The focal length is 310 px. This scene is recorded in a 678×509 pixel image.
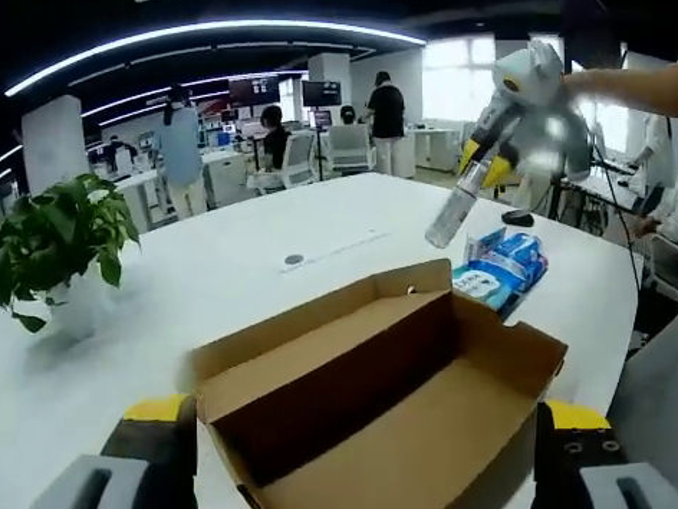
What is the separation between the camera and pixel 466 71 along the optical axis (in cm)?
399.2

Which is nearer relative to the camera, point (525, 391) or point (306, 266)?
point (525, 391)

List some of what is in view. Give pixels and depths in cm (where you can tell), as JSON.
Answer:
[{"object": "soft blue pack", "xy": [503, 265], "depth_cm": 47.3}, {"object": "clear water bottle", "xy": [451, 212]}, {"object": "white table", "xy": [181, 305], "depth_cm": 50.7}, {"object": "potted plant", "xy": [59, 240]}, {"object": "open cardboard shoe box", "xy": [382, 422], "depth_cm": 27.6}]

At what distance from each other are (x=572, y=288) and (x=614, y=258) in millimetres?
261

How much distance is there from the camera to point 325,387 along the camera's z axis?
0.254 meters

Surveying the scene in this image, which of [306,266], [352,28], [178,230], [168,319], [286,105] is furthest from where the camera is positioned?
[286,105]

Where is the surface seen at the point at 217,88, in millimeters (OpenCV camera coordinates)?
(-2688, -3552, 5453)

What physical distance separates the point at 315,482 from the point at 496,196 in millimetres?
3298

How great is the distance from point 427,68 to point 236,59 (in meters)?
3.658

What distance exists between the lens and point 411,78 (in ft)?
15.796

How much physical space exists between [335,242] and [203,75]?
632.5 centimetres

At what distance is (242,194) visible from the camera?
9.979 ft

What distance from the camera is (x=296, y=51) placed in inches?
197.71

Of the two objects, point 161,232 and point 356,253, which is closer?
point 356,253

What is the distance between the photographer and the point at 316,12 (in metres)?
3.383

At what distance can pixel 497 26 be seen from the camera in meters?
3.247

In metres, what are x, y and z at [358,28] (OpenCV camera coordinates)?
(0.207, -3.568, 3.794)

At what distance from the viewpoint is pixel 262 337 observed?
376 millimetres
